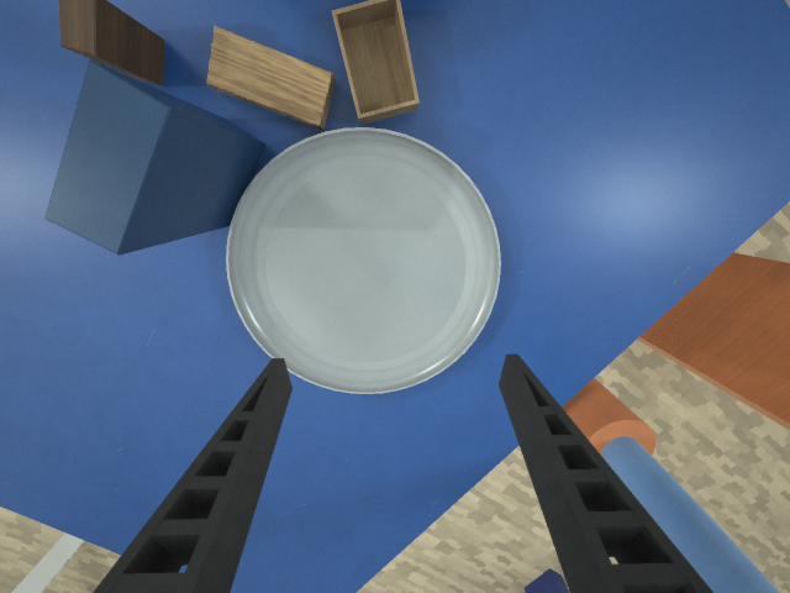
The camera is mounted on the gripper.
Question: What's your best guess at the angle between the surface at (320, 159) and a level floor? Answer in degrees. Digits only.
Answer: 21

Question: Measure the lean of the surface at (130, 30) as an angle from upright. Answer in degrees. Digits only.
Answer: 0

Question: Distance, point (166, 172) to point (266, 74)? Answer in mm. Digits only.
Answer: 130

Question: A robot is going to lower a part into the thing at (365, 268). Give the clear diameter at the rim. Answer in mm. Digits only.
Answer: 252

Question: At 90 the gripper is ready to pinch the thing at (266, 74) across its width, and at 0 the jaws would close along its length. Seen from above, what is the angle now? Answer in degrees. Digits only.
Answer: 20

